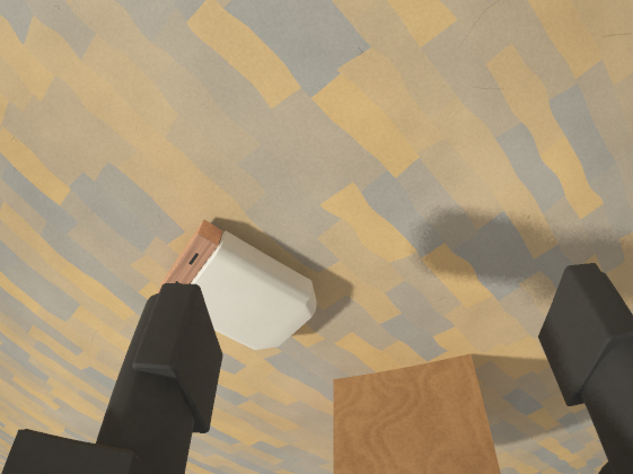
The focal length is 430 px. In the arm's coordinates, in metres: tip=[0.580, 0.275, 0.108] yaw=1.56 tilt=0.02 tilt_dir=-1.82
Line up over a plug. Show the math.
Plug: at (244, 288)
Spot straight below the gripper: (374, 203)
Offset right in the image ≈ -0.041 m
Offset up in the image ≈ -0.022 m
Image right, in the arm's axes = (cos(yaw), sin(yaw)) = (cos(1.56), sin(1.56)) = (0.011, 1.000)
Image up, in the arm's axes = (-sin(yaw), cos(yaw)) = (-1.000, 0.011)
Move = offset right × image right + offset up × image up = -0.041 × (0.011, 1.000) + (-0.022) × (-1.000, 0.011) = (0.022, -0.041) m
Goal = tip + move = (0.580, 0.275) + (0.022, -0.041) = (0.602, 0.234) m
Length of the move = √(0.022² + (-0.041)²) = 0.047 m
Already lined up (within 0.02 m)? 0.047 ≥ 0.02, so no
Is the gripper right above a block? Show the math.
Block: at (413, 421)
Spot straight below the gripper: (374, 203)
Offset right in the image ≈ 0.015 m
Offset up in the image ≈ -0.082 m
Image right, in the arm's axes = (cos(yaw), sin(yaw)) = (cos(1.56), sin(1.56)) = (0.011, 1.000)
Image up, in the arm's axes = (-sin(yaw), cos(yaw)) = (-1.000, 0.011)
Move = offset right × image right + offset up × image up = 0.015 × (0.011, 1.000) + (-0.082) × (-1.000, 0.011) = (0.082, 0.014) m
Goal = tip + move = (0.580, 0.275) + (0.082, 0.014) = (0.662, 0.289) m
Length of the move = √(0.082² + 0.014²) = 0.083 m
Lined up (within 0.02 m)? 0.083 ≥ 0.02, so no
